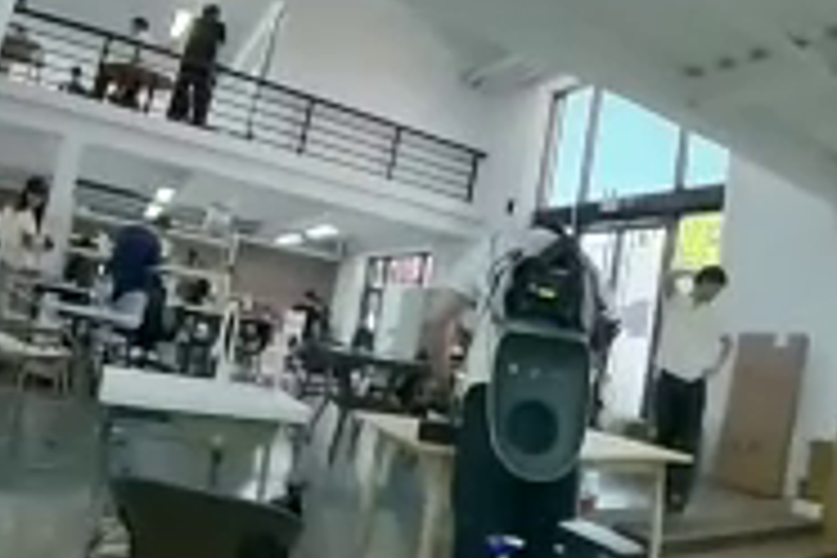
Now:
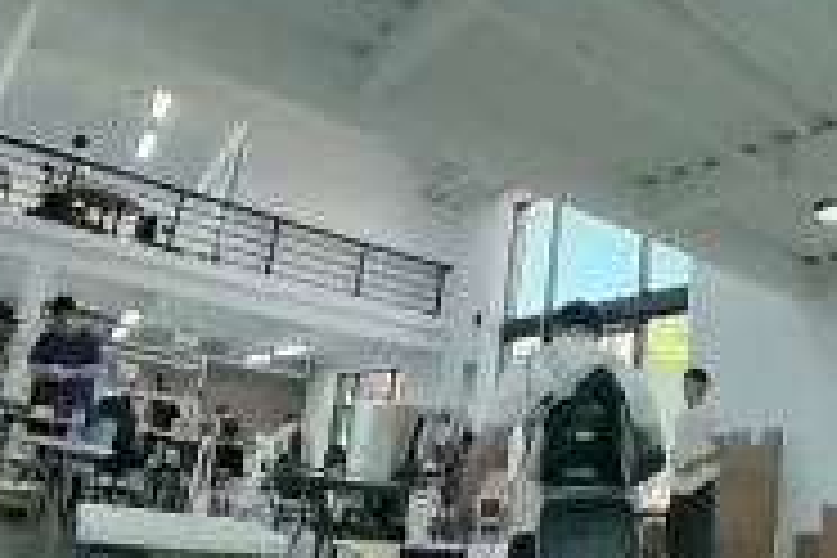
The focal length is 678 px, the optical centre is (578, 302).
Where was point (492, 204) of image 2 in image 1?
[530, 91]
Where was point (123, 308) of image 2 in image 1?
[156, 185]
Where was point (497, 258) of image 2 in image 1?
[532, 146]
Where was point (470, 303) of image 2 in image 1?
[503, 190]
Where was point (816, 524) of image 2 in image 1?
[833, 432]
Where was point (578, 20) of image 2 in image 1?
out of view
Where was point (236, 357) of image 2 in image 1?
[267, 236]
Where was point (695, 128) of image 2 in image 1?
[744, 15]
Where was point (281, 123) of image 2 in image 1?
out of view
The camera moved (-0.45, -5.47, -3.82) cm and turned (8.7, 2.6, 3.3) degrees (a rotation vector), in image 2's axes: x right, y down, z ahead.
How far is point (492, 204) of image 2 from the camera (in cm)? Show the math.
Match in image 1: (530, 91)
Lens distortion: small
With the camera's turn undone = (530, 91) rotated by (-8.7, -2.6, -3.3) degrees = (492, 203)
Parallax in y = 203 − 204 = -1 px, too small to triangulate
Estimated depth ≈ 462.6 cm
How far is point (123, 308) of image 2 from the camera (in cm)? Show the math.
Match in image 1: (156, 185)
Lens distortion: too large to triangulate
Estimated depth ≈ 406.5 cm
